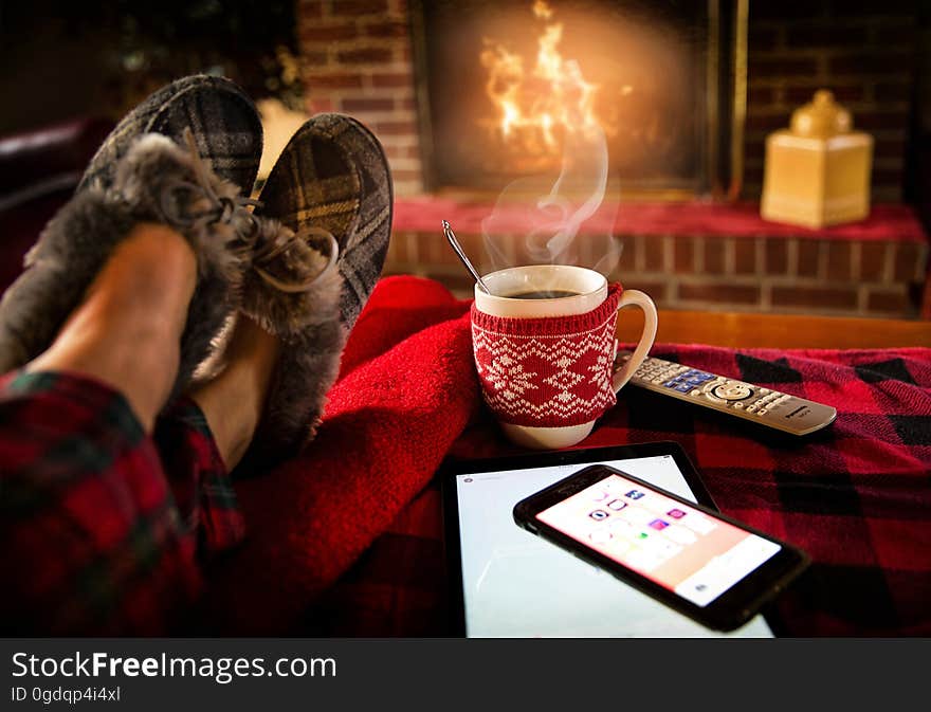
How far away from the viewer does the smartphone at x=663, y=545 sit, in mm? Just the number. 622
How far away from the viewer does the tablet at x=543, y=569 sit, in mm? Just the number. 621
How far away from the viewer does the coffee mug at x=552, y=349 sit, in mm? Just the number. 718
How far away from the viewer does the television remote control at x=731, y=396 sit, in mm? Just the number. 777
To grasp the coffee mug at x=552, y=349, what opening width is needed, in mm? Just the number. 96
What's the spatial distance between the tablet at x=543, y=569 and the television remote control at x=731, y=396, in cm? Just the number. 21.3
